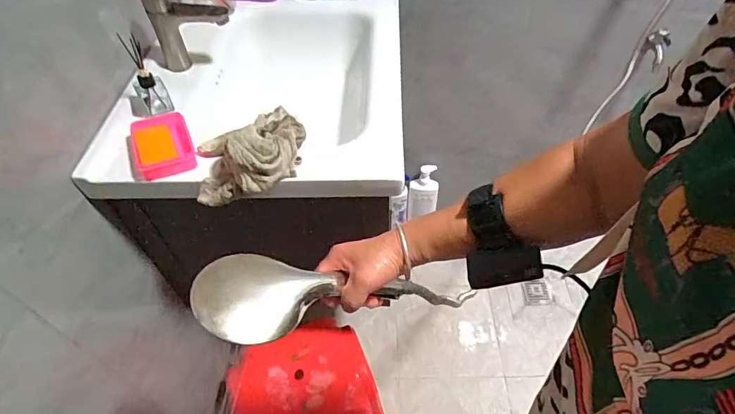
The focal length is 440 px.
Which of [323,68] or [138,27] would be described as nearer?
[138,27]

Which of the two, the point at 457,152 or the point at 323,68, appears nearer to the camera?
the point at 323,68

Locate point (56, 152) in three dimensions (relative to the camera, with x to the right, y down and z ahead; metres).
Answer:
(-0.405, -0.070, 0.596)

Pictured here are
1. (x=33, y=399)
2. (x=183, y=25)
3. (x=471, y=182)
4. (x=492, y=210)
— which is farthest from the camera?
(x=471, y=182)

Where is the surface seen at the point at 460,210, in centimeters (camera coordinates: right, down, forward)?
(9.5, 0.3, 44.2)

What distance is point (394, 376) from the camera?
4.084 ft

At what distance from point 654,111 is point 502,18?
0.884 meters

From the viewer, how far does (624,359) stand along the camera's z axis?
239mm

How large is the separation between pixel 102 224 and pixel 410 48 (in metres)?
0.745

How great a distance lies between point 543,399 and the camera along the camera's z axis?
473mm

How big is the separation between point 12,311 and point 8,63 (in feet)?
0.939

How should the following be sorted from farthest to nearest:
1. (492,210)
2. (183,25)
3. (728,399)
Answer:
(183,25)
(492,210)
(728,399)

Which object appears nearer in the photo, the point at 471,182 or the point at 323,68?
the point at 323,68

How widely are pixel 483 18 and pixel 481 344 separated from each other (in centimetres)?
92.8

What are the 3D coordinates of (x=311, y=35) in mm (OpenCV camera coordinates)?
(-128, -400, 1046)

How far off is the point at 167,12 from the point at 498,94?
32.88 inches

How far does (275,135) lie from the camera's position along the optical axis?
613 mm

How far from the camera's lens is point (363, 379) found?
3.477ft

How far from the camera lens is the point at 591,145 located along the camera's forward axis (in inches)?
15.16

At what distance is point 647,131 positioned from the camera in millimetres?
303

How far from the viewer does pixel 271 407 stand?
998 mm

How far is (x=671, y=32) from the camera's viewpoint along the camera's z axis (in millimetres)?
1065

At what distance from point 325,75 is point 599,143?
872 millimetres
